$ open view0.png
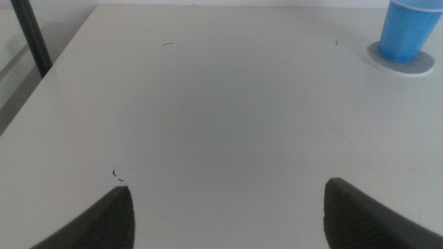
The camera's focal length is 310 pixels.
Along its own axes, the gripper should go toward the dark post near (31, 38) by 22.7 centimeters left and 3.5 centimeters up.
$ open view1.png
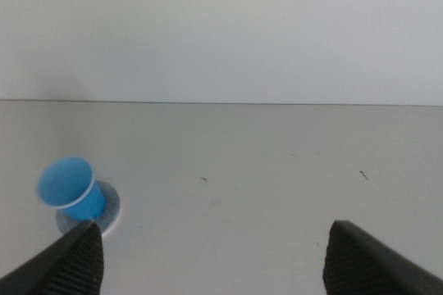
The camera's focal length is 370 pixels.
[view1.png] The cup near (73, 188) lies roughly 38.6 centimeters from the fingertips.
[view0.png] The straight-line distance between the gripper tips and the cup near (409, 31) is 38.2 centimeters.
